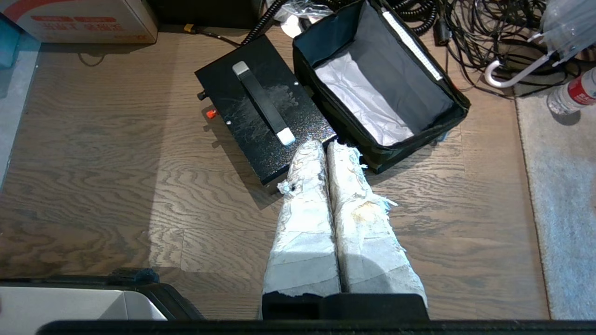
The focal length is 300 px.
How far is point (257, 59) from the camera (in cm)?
59.0
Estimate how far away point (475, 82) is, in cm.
72.4
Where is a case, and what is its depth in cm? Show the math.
Position in the image: (261, 109)
Endpoints: (232, 134), (304, 89)
Apparent size = sqrt((304 - 232)**2 + (134 - 89)**2) = 85 px
True size ~ 16.0 cm
Depth = focal length * true size / apparent size = 300 * 16.0 / 85 = 56.5 cm
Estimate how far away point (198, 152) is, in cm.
69.8
